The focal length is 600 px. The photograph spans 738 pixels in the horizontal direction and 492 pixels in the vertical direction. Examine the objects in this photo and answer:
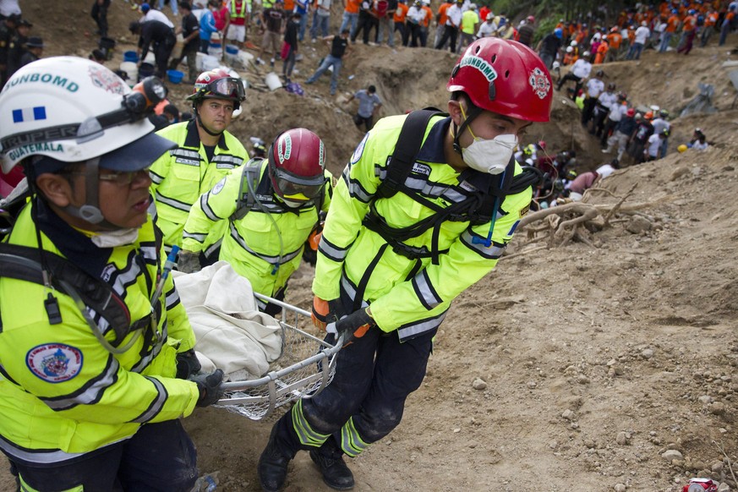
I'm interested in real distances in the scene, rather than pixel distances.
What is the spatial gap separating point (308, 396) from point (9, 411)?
1686 millimetres

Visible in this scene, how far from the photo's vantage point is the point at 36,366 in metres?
2.14

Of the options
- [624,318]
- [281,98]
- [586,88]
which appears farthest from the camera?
[586,88]

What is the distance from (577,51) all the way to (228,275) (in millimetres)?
25260

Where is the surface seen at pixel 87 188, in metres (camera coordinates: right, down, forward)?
(-1.04, -0.21, 2.19)

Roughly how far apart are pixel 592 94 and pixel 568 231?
15.7 m

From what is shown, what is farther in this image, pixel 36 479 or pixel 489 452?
pixel 489 452

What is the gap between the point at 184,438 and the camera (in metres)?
3.01

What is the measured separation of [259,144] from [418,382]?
1021cm

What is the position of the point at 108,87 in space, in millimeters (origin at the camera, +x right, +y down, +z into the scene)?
(-996, -607, 2279)

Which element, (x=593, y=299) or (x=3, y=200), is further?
(x=593, y=299)

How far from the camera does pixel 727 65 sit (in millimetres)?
19609

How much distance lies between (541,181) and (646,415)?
213cm

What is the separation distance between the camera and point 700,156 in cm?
1205

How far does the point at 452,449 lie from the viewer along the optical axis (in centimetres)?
468

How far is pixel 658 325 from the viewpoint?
5.71 m

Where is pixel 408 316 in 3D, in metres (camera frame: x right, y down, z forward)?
(0.23, 0.41, 3.45)

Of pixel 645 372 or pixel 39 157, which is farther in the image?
pixel 645 372

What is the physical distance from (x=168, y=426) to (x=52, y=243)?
1129mm

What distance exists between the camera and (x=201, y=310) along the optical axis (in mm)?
3699

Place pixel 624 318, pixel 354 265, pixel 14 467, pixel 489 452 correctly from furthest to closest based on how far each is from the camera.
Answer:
pixel 624 318 > pixel 489 452 > pixel 354 265 > pixel 14 467

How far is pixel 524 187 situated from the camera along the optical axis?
342 centimetres

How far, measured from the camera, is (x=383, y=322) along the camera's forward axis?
11.2 ft
